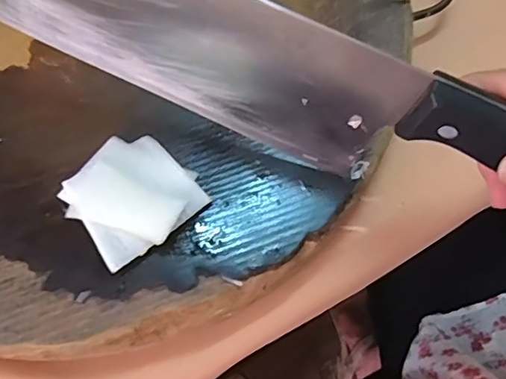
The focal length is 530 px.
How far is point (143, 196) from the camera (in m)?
0.248
